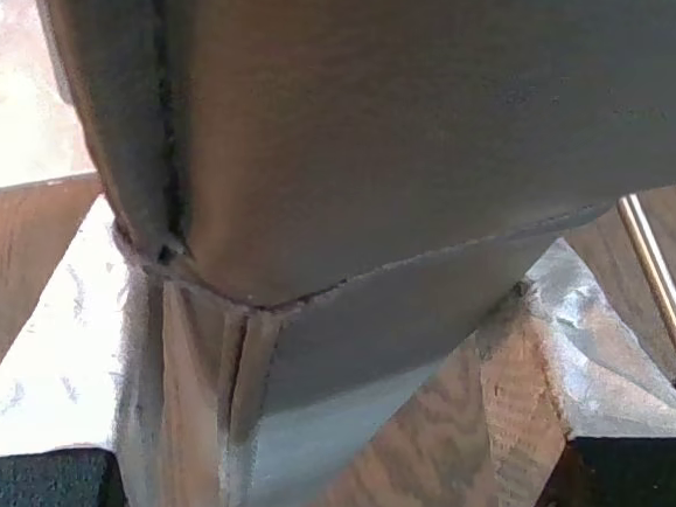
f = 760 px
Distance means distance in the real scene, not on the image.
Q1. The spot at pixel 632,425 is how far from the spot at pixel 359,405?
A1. 5.4 cm.

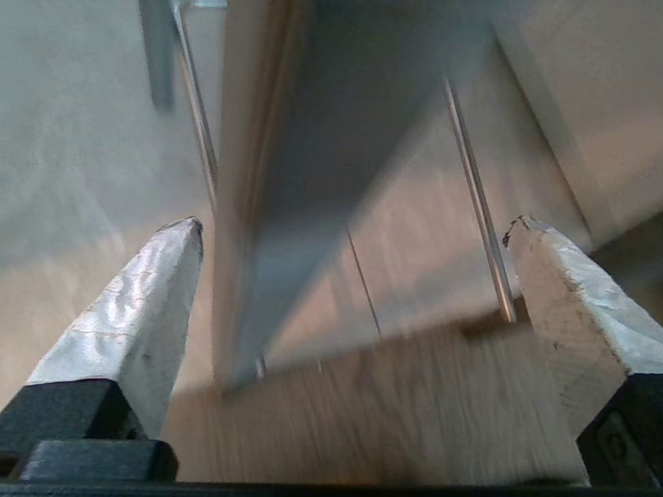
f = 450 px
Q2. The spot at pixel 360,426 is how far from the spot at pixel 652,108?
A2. 52.6 cm.

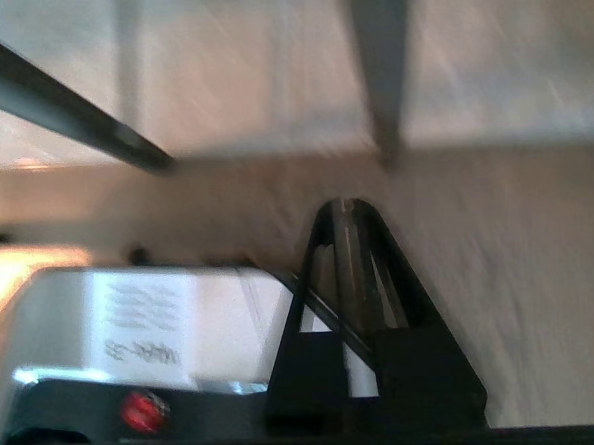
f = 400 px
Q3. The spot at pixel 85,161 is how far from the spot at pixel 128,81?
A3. 14.7 cm.

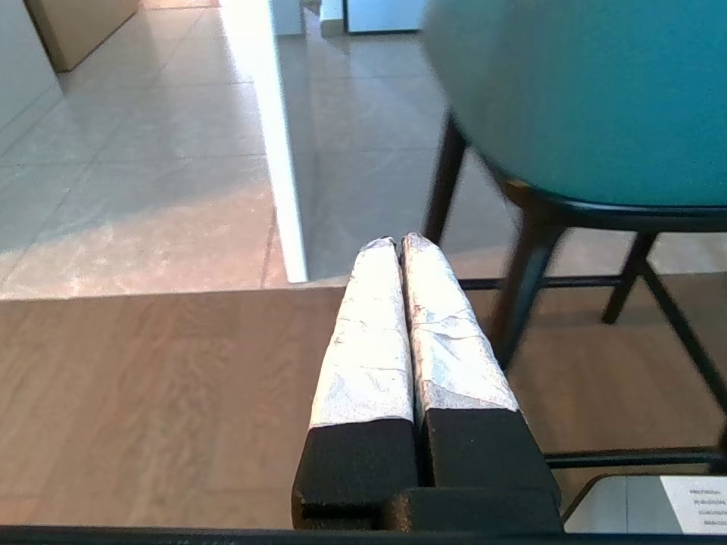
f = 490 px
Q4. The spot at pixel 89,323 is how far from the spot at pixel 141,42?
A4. 188.9 cm.

